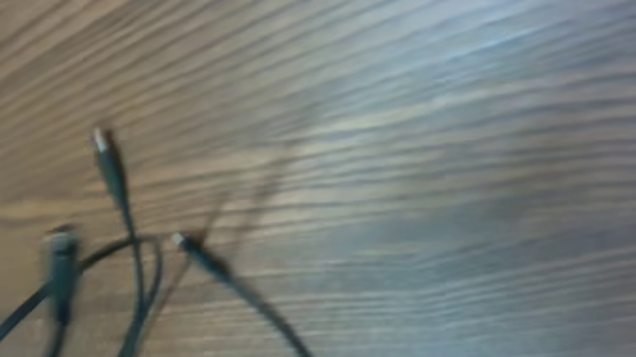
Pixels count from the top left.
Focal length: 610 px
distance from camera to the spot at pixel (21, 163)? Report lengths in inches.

15 inches.

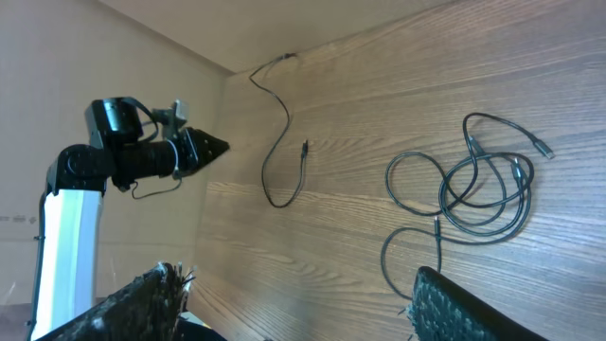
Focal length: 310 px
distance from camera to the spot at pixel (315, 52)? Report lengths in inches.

31 inches.

